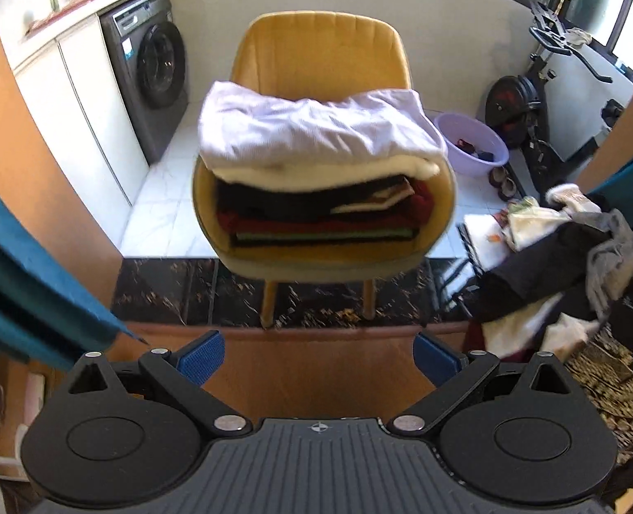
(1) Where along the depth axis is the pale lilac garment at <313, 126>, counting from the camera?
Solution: It's about 0.507 m away.
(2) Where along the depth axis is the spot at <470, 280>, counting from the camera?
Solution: It's about 1.136 m away.
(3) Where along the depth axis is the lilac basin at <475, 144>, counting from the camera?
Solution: It's about 1.544 m away.
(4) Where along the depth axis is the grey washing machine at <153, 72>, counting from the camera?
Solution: It's about 1.136 m away.
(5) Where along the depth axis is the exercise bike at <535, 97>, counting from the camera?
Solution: It's about 1.133 m away.
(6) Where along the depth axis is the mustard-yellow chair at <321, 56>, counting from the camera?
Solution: It's about 0.632 m away.
